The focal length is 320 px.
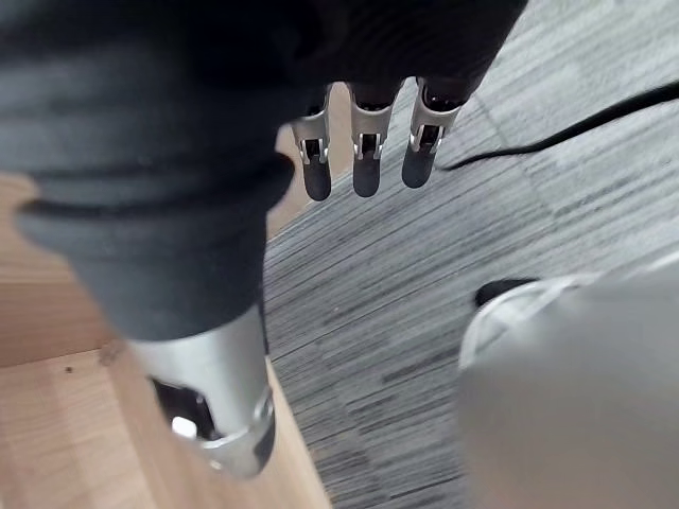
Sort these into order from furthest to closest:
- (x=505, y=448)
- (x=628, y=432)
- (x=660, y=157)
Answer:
(x=660, y=157) → (x=505, y=448) → (x=628, y=432)

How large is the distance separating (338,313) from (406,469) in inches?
11.97

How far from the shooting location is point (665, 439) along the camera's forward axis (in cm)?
10.9

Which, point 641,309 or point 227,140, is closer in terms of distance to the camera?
point 227,140

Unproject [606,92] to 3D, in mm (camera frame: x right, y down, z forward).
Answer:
(410, -259, 467)

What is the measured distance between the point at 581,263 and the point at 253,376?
55.4 cm

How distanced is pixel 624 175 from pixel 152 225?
2.029 ft

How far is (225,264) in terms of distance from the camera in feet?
0.26

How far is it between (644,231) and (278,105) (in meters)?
0.60

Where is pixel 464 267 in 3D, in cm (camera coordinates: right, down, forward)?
(22.9, 0.1, 54.6)

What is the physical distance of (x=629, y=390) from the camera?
13.4 centimetres

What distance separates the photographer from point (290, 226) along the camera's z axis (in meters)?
0.67

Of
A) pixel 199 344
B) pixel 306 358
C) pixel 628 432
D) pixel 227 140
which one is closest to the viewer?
pixel 227 140

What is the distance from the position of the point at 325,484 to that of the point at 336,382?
20.4 cm

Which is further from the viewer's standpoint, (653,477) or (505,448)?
(505,448)

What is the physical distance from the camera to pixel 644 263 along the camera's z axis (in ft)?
1.49

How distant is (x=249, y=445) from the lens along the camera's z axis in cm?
12.1

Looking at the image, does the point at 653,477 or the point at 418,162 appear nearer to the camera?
the point at 653,477

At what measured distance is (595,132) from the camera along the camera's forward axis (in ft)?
1.55

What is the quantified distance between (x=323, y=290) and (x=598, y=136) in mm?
508

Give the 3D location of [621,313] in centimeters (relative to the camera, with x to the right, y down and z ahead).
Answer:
(16.5, 2.6, 17.9)

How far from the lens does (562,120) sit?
1.606 ft

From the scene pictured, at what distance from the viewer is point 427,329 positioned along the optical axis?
0.57m
